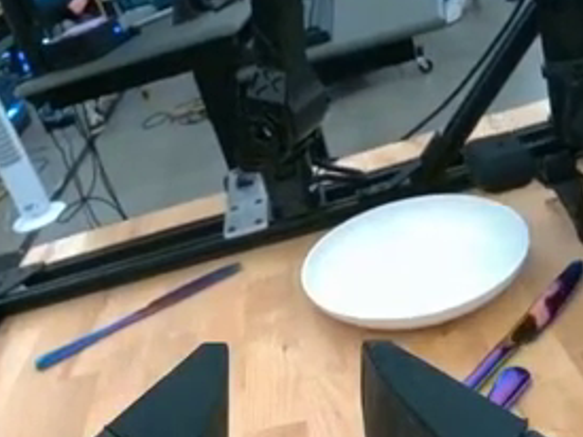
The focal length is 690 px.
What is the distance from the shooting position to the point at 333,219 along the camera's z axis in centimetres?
73.5

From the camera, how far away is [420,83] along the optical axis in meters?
3.348

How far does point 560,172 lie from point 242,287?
0.309 m

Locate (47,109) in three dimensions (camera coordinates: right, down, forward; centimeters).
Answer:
(-47.0, -20.9, 130.5)

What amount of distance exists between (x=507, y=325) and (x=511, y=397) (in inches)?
3.08

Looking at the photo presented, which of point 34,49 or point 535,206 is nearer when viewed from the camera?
point 535,206

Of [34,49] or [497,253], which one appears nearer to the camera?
[497,253]

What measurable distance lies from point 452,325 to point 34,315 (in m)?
0.467

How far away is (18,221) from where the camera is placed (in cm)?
345.2

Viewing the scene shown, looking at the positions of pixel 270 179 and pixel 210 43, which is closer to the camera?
pixel 270 179

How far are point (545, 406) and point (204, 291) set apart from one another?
358 millimetres

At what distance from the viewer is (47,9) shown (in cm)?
122.5

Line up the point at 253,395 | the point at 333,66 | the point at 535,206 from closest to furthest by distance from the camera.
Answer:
the point at 253,395 → the point at 535,206 → the point at 333,66

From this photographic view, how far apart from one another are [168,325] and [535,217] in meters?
0.356

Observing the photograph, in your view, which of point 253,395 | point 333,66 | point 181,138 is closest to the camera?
point 253,395

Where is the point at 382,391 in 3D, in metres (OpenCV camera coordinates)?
(0.013, 0.025, 0.098)

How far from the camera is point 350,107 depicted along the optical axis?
332.2 centimetres

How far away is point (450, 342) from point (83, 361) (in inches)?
13.45

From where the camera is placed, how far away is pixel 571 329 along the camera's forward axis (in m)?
0.498

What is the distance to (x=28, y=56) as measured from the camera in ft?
4.203

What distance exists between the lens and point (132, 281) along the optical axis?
75.7 cm

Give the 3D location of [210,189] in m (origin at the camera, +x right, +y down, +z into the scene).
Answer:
(-0.360, -0.123, 3.033)

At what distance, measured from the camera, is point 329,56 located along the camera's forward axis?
3.831 feet
